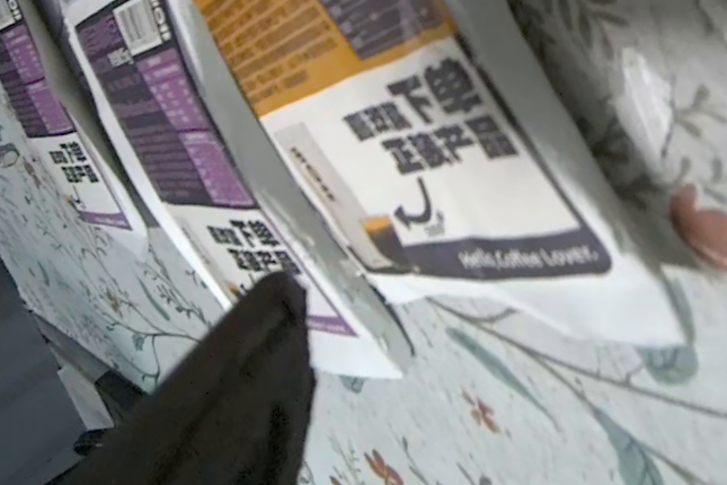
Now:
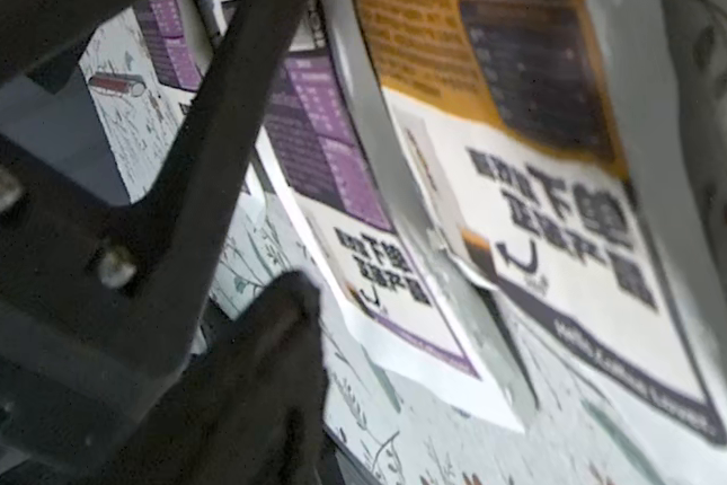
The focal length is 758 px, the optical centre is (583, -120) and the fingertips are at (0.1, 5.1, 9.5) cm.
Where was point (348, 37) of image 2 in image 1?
[195, 26]
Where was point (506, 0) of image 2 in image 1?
out of view
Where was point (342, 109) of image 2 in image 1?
[194, 98]
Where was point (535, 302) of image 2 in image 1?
[435, 248]
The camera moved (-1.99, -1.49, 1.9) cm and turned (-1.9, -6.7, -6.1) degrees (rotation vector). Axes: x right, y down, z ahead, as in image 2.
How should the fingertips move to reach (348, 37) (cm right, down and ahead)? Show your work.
Match in image 1: (195, 26)
Lens distortion: small
With the camera's turn undone = (195, 26) rotated by (1.9, 6.7, 6.1) degrees = (291, -42)
Disparity in y = -42 - 37 = -79 px
Pixels from centre = -42 - (-120) = 78 px
Depth = (focal length · move down - pixels from centre · move ahead) / disparity = (758 · (-1.49) - 78 · 1.9) / (-79) = (-1129.42 - 148.2) / (-79) = -1277.62 / (-79) = 16.2 cm
Right of the camera ≈ -5.0 cm
Down from the camera ≈ 3.1 cm
Offset = (right, down, depth) - fingertips = (-5.0, 3.1, 16.2) - (0.1, 5.1, 9.5) = (-5.1, -2.0, 6.7) cm
Would closing now pinch that exact spot? no
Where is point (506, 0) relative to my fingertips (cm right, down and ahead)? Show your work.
Match in image 1: out of view, so can't triangulate
Depth ≈ 11.8 cm
Right of the camera ≈ -1.2 cm
Down from the camera ≈ 1.7 cm
Offset = (right, down, depth) - fingertips = (-1.2, 1.7, 11.8) - (0.1, 5.1, 9.5) = (-1.3, -3.4, 2.3) cm
Would closing now pinch that exact spot? no
